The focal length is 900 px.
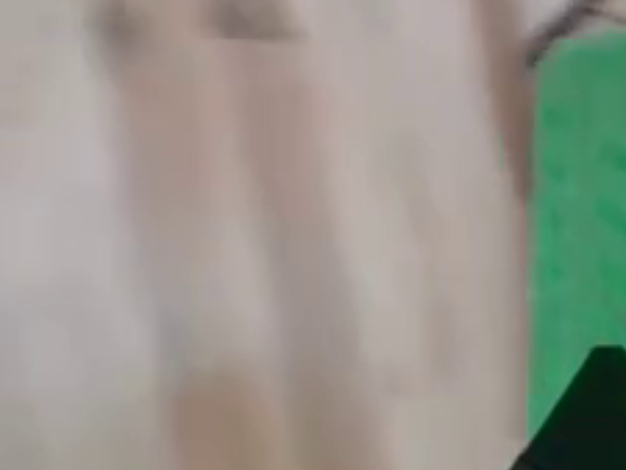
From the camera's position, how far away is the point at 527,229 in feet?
1.407

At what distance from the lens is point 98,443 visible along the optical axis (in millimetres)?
339

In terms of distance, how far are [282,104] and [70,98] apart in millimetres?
81

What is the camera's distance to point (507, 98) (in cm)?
44.2

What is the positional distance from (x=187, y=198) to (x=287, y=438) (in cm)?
10.1

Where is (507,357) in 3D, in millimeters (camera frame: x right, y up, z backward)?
(90, -57, -409)

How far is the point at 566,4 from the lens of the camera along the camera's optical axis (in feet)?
1.547

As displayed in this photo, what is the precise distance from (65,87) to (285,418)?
0.149m

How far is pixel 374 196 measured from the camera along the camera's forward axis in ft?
1.317

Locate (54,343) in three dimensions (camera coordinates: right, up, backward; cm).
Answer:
(-8.6, -3.8, -34.1)

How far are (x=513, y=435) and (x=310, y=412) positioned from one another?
98mm

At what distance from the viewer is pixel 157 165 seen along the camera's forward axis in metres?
0.369

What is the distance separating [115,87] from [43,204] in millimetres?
53

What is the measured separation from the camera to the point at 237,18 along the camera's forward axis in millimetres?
395

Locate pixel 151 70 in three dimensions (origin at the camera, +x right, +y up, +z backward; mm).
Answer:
(-60, 64, -376)

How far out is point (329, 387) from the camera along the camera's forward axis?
37.5cm

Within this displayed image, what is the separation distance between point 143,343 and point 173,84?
10.3cm

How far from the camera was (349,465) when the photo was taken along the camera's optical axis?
37.0 centimetres
